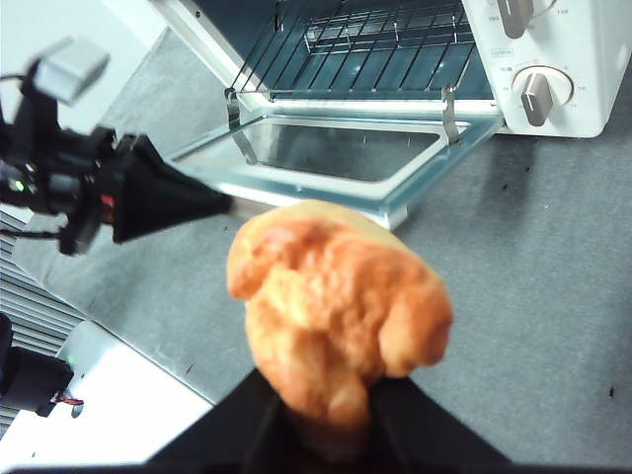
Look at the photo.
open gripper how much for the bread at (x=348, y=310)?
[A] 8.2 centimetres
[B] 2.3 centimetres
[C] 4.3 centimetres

[C]

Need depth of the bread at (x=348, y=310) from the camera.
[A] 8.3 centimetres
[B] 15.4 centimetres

[A]

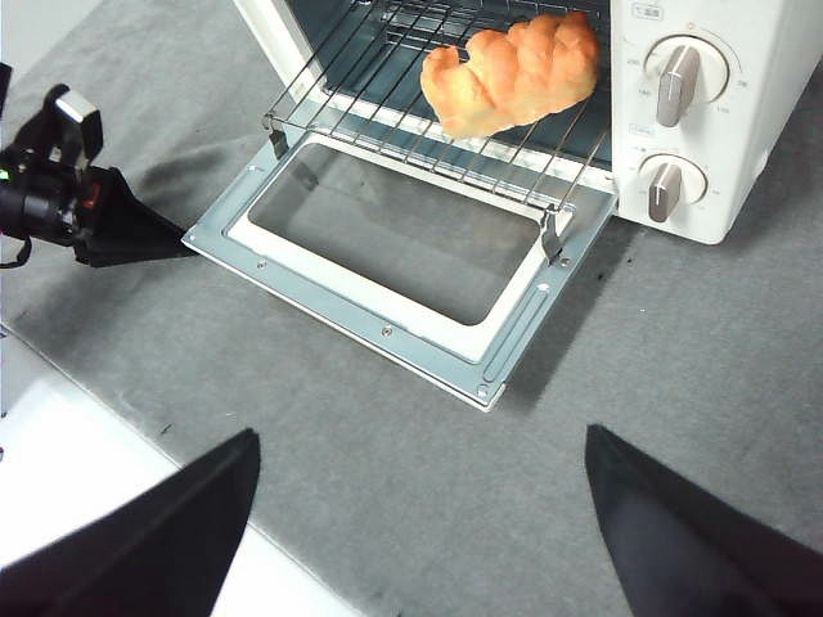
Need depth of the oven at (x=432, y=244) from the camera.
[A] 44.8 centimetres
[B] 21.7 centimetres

[A]

